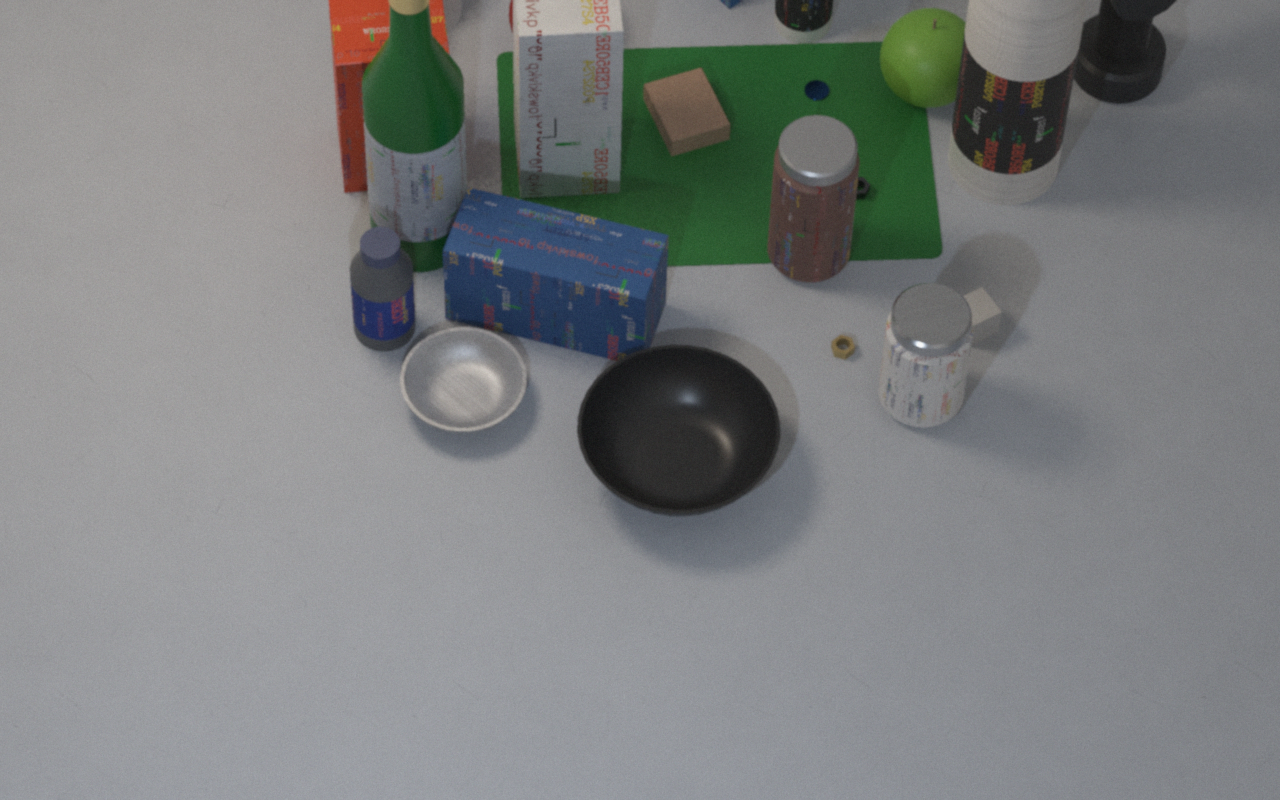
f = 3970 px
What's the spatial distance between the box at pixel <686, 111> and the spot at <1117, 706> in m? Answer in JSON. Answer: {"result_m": 0.61}
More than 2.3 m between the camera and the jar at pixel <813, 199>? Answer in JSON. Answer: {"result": true}
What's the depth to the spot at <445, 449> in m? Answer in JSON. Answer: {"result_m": 2.99}
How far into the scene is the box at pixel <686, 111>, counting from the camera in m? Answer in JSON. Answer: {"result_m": 3.15}
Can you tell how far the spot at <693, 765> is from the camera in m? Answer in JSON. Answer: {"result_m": 2.84}
